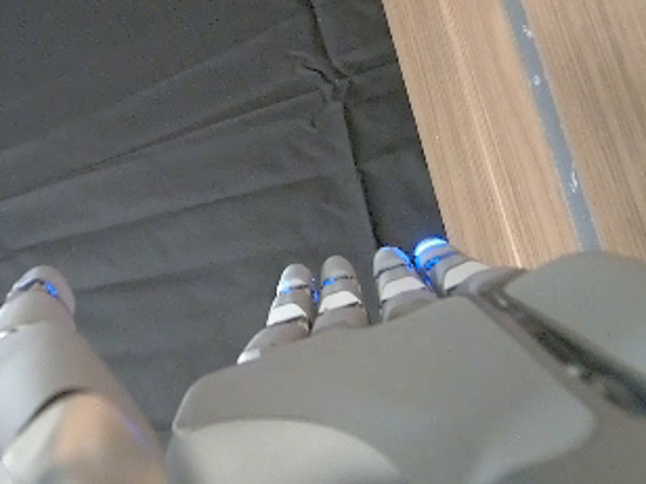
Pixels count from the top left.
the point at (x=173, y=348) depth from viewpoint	65.6 centimetres
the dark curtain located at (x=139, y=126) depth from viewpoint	67.0 centimetres
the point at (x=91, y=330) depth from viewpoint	66.3 centimetres
